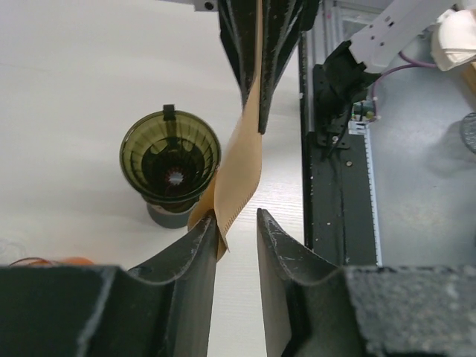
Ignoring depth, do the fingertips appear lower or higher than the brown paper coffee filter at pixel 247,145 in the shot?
Lower.
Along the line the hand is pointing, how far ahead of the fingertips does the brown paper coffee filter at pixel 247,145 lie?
0.025 m.
